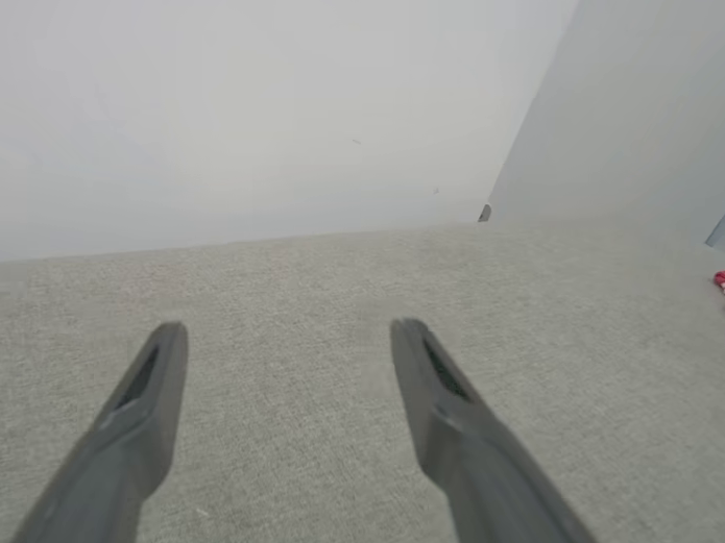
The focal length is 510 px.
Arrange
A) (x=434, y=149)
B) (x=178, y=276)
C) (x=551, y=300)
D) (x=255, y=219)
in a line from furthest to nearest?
(x=434, y=149)
(x=255, y=219)
(x=551, y=300)
(x=178, y=276)

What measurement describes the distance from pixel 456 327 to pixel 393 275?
5.7 centimetres

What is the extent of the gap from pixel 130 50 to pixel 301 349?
0.936ft

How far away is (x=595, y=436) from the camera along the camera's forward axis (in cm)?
25.3

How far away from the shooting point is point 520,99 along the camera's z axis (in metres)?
0.68

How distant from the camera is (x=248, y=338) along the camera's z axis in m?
0.25

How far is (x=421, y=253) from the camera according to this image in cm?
37.5

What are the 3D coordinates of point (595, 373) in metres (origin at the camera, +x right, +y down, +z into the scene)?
(0.124, 0.055, 0.297)

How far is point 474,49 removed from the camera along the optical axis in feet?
1.92

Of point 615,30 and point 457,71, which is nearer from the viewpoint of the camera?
point 457,71

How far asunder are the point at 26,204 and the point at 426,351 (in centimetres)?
41.3

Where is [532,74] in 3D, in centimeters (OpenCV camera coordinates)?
(21.0, -25.0, 66.9)

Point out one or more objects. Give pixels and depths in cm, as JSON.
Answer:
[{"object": "pale wall", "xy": [44, 85], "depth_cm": 34.6}]

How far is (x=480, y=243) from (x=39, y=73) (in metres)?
0.36

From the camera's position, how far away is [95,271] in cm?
26.9

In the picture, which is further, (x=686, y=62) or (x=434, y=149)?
(x=686, y=62)

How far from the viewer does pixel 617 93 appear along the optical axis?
88.6 centimetres

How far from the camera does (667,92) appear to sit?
36.97 inches
